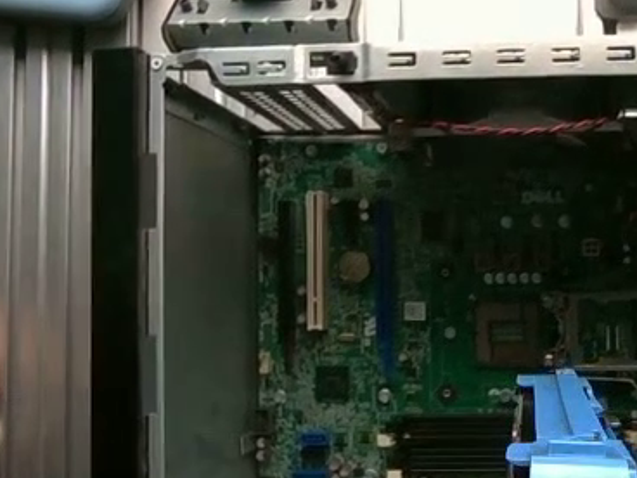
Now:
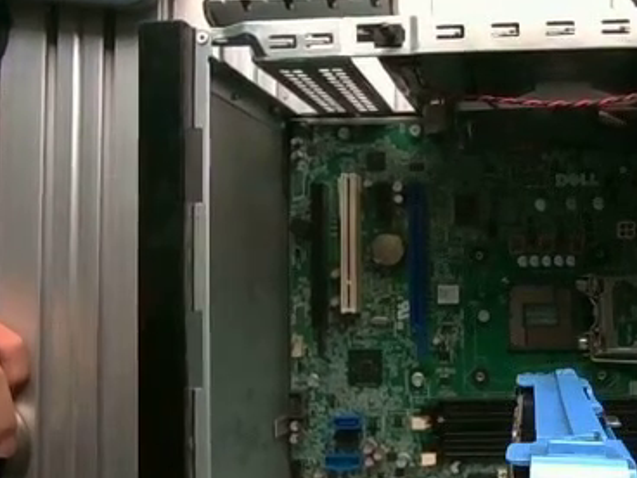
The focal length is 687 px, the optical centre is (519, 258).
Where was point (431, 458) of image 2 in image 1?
[397, 474]
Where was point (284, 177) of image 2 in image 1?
[252, 194]
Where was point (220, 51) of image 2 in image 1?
[179, 74]
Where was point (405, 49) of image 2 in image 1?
[358, 76]
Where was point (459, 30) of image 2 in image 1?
[411, 57]
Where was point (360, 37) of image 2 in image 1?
[315, 63]
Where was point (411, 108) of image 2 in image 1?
[377, 126]
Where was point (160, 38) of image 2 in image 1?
[116, 63]
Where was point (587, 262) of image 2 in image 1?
[553, 279]
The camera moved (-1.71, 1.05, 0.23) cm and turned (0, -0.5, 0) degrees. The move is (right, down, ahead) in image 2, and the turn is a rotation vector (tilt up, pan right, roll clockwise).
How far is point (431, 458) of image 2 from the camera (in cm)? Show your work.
In image 1: (397, 474)
Lens distortion: small
Without the rotation = (397, 474) rotated by (0, 0.5, 0) degrees = (403, 474)
Parallax in x = 403 - 431 = -28 px
Pixels from centre = 403 - 519 = -116 px
Depth = (focal length * move right - pixels from centre * move ahead) / parallax = (687 * (-1.71) - (-116) * 0.23) / (-28) = (-1174.77 - (-26.68)) / (-28) = -1148.09 / (-28) = 41.0 cm
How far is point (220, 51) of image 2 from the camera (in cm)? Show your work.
In image 1: (179, 74)
Lens distortion: small
Without the rotation = (179, 74) rotated by (0, 0.5, 0) degrees = (186, 75)
Parallax in x = 186 - 220 = -34 px
Pixels from centre = 186 - 519 = -333 px
Depth = (focal length * move right - pixels from centre * move ahead) / parallax = (687 * (-1.71) - (-333) * 0.23) / (-34) = (-1174.77 - (-76.59)) / (-34) = -1098.18 / (-34) = 32.3 cm
